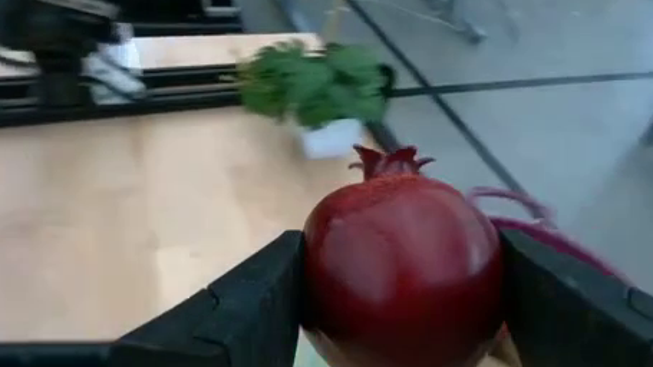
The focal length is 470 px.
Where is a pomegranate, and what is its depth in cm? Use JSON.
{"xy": [402, 311], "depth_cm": 8.6}
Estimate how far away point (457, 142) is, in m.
2.155
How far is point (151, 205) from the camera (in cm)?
48.5
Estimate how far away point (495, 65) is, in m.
2.807
